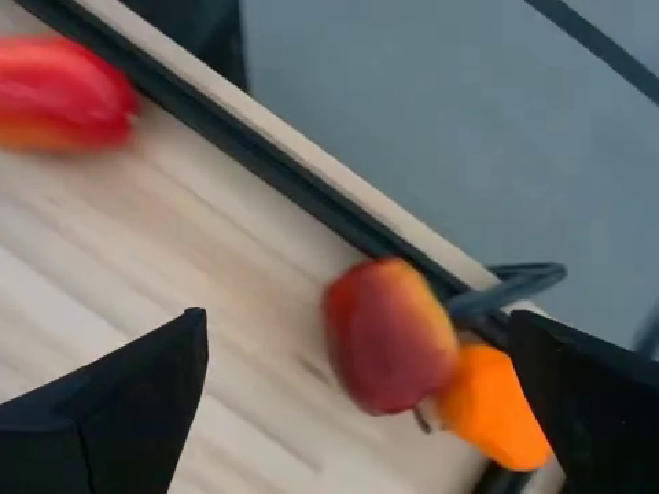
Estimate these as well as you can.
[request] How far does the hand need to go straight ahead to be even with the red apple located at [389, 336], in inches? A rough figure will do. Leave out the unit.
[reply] 4
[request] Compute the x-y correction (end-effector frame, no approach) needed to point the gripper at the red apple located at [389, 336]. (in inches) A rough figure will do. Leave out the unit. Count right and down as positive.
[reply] (1, 3)
